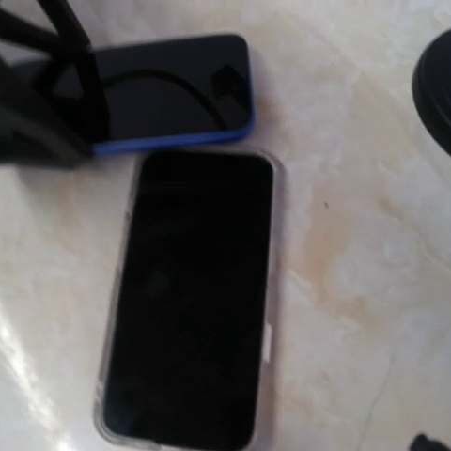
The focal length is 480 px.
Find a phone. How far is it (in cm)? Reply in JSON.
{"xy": [186, 342], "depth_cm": 21.5}
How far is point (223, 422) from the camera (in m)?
0.20
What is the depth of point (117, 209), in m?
0.25
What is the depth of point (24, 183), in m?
0.27
